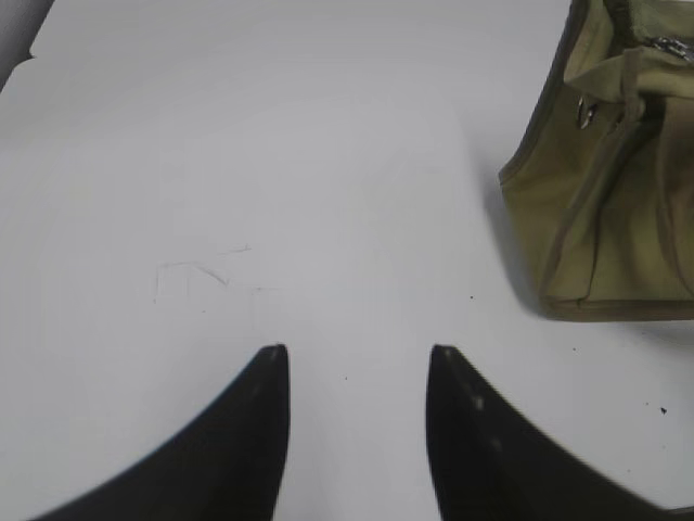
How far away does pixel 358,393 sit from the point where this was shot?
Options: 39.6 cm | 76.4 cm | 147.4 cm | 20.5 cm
39.6 cm
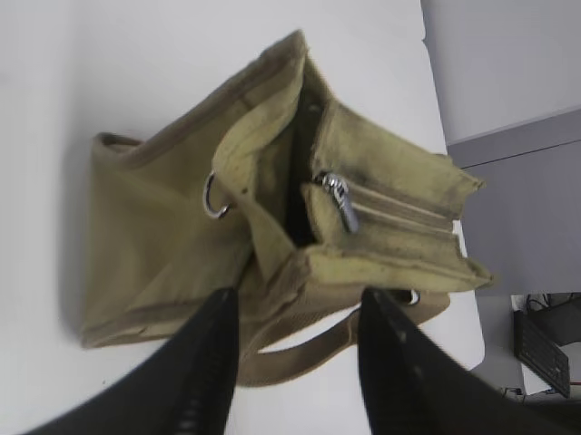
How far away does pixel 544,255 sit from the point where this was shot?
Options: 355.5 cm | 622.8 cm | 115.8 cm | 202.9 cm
115.8 cm
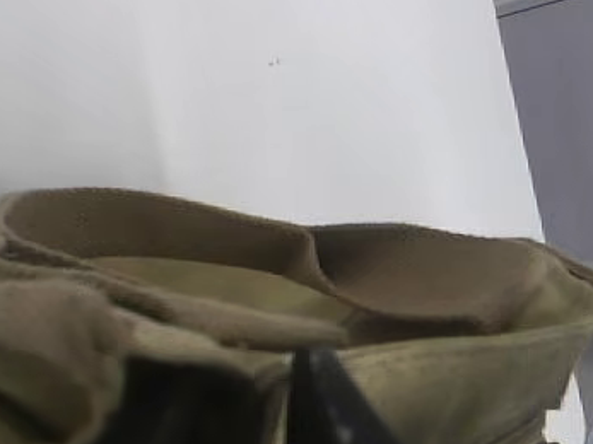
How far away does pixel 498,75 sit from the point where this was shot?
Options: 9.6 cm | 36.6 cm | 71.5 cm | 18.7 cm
71.5 cm
